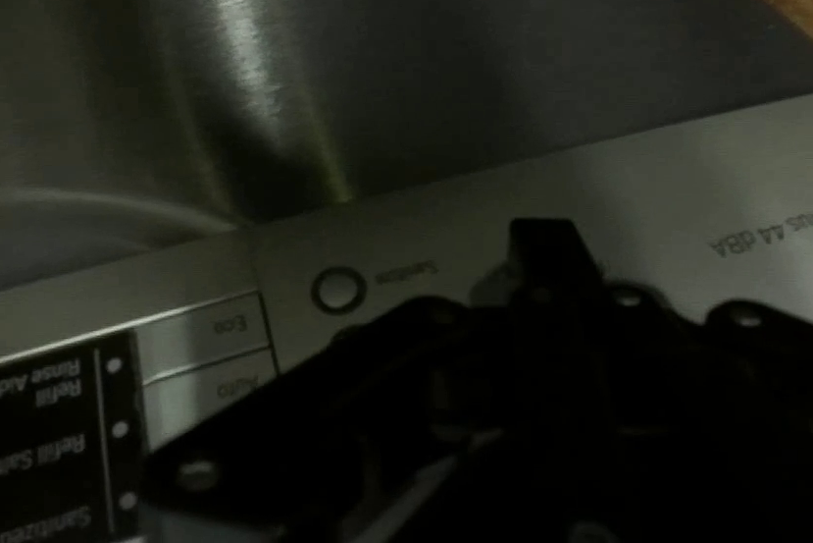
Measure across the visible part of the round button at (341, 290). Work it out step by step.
Physical size: about 1.3 cm
Edges: (311, 290), (365, 290)
Size in pixels = 365 - 311 = 54 px
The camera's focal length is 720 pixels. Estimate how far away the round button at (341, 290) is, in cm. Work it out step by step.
Depth = focal length * physical size / size in pixels = 720 * 1.3 / 54 = 17.3 cm
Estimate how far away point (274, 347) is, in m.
0.17
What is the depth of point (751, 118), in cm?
21.6
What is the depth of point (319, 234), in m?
0.18
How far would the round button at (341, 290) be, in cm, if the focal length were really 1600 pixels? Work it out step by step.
Depth = focal length * physical size / size in pixels = 1600 * 1.3 / 54 = 38.5 cm
